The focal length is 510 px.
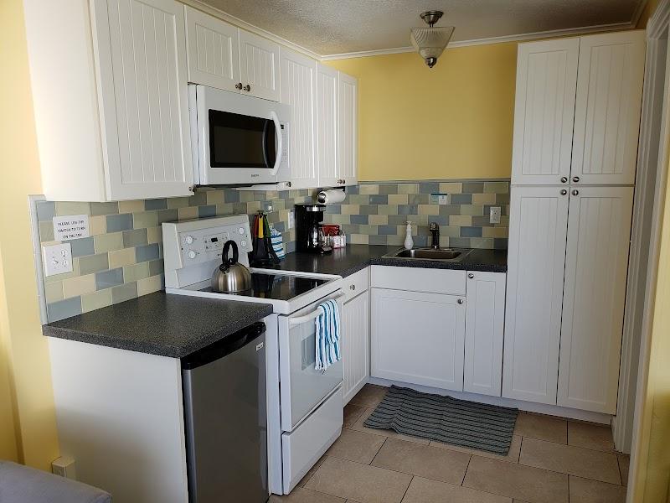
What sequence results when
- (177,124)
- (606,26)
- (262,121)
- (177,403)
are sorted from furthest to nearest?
(606,26) > (262,121) > (177,124) > (177,403)

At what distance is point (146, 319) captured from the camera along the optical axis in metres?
2.02

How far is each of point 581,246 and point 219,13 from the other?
7.86 ft

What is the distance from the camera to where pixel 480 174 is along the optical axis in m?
3.51

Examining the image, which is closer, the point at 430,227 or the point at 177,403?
the point at 177,403

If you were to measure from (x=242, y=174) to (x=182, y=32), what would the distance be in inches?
26.2

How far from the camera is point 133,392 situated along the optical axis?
1854 mm

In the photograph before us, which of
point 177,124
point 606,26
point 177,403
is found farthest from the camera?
point 606,26

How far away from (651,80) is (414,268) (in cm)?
159

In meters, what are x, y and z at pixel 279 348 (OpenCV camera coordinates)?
(-0.25, 0.43, 2.26)

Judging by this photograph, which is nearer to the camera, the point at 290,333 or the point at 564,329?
the point at 290,333

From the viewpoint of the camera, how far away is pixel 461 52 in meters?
3.46

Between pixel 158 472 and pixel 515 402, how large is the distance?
2237 mm

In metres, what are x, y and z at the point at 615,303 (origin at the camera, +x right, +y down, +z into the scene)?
(1.56, 0.29, 2.82)

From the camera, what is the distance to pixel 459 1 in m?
2.64

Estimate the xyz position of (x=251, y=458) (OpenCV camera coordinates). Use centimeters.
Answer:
(-35, 87, 213)

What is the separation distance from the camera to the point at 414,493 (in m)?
2.39

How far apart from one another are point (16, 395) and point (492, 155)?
301 centimetres

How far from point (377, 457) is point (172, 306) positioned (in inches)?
53.1

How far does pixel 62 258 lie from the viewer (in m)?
2.01

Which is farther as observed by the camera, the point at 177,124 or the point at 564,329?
the point at 564,329

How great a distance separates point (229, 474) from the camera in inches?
78.6

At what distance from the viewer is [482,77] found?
343 cm
